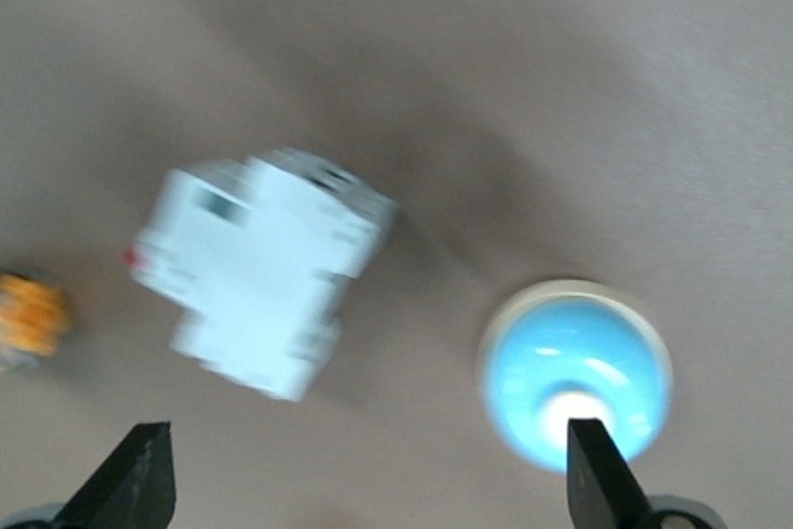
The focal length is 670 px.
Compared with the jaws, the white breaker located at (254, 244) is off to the left.
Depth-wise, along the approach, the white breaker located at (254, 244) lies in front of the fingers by 6.2cm.
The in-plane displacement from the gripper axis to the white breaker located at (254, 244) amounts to 4.1cm left and 3.4cm up.
